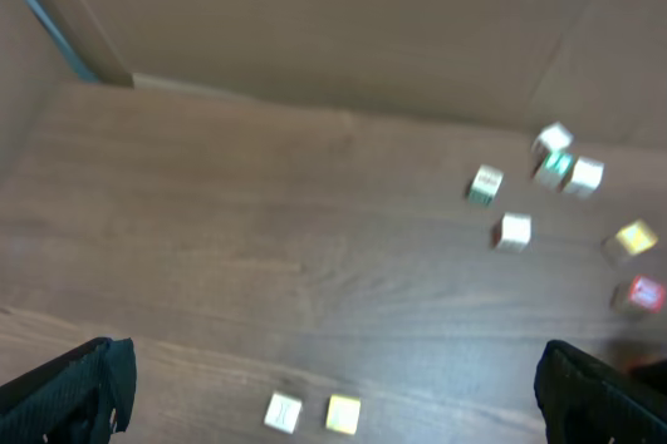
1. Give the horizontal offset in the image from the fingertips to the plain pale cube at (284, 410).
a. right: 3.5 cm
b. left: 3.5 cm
b
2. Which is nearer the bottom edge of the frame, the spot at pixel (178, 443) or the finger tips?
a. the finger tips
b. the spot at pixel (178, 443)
b
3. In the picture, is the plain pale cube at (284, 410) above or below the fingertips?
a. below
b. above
a
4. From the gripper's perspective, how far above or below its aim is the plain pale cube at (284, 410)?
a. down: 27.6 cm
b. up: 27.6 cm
a
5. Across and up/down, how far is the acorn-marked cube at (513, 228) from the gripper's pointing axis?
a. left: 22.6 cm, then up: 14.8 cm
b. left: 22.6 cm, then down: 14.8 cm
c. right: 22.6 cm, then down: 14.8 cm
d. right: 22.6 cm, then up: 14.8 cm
c
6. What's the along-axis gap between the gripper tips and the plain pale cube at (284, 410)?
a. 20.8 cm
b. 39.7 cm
a
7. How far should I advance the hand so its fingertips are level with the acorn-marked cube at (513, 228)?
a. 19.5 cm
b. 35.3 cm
b
